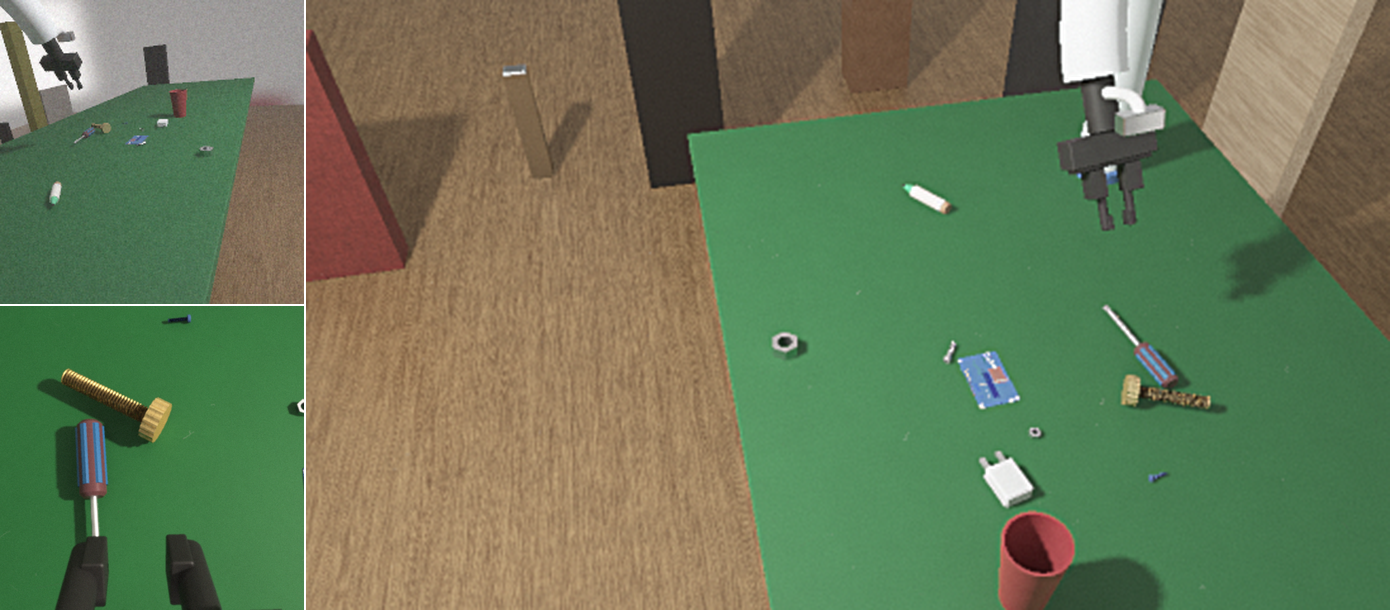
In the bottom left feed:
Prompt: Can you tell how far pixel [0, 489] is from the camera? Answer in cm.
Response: 32.8

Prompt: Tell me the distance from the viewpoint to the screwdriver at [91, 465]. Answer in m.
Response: 0.309

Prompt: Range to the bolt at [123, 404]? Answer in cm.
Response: 32.5

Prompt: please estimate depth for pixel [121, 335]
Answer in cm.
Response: 37.3

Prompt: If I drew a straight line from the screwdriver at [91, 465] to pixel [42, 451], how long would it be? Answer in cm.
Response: 6.0

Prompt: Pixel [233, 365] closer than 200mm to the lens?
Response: No

